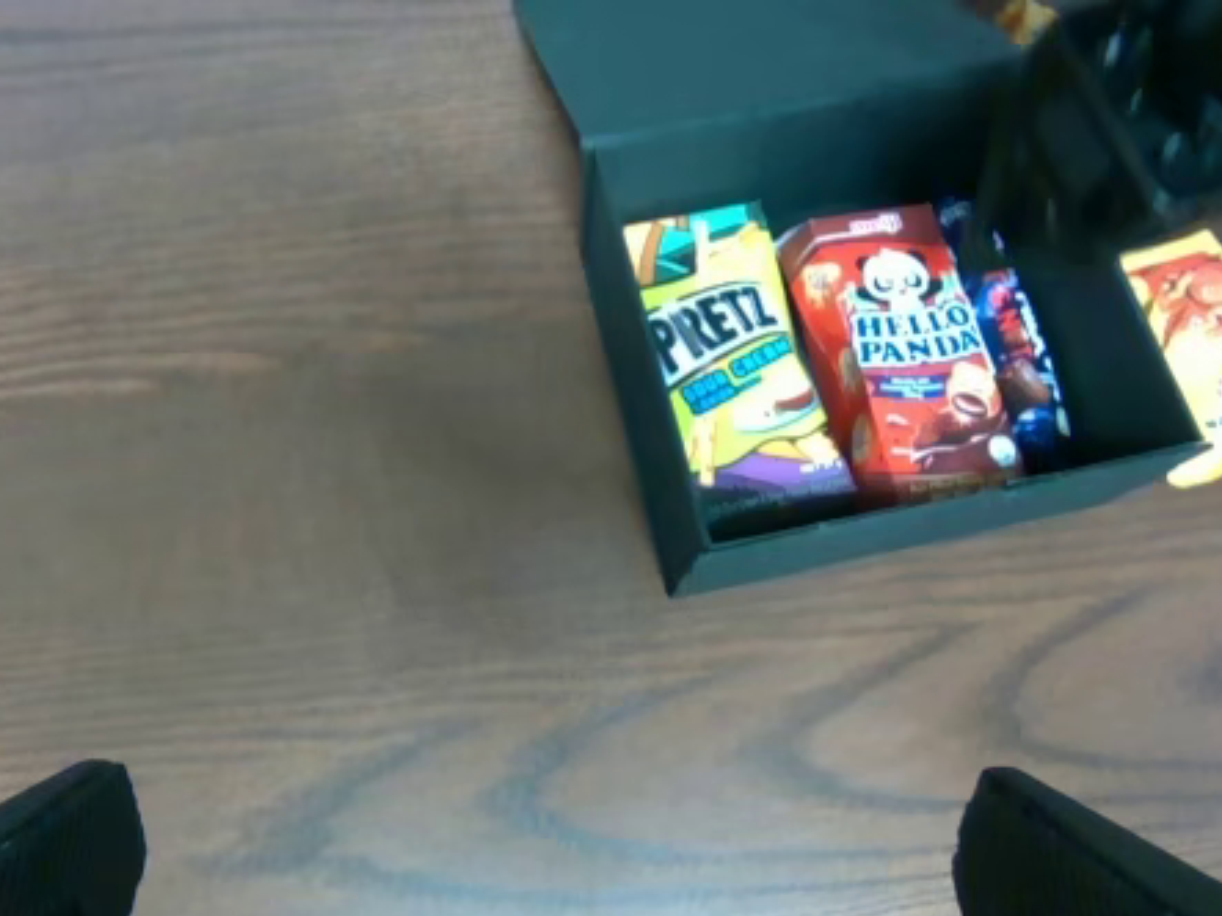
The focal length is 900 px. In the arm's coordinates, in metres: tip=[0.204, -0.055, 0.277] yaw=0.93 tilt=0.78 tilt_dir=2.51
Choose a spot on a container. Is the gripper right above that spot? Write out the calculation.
Container: pixel (895, 525)
Spot straight below the gripper: (540, 803)
Error right in the image ≈ 0.126 m
Error up in the image ≈ 0.097 m
Image right, in the arm's axes = (cos(yaw), sin(yaw)) = (cos(0.93), sin(0.93)) = (0.598, 0.802)
Image up, in the arm's axes = (-sin(yaw), cos(yaw)) = (-0.802, 0.598)
Move = error right × image right + error up × image up = 0.126 × (0.598, 0.802) + 0.097 × (-0.802, 0.598) = (-0.002, 0.159) m
Goal = tip + move = (0.204, -0.055) + (-0.002, 0.159) = (0.202, 0.104) m
Length of the move = √((-0.002)² + 0.159²) = 0.159 m
Lined up (within 0.02 m)? 0.159 ≥ 0.02, so no
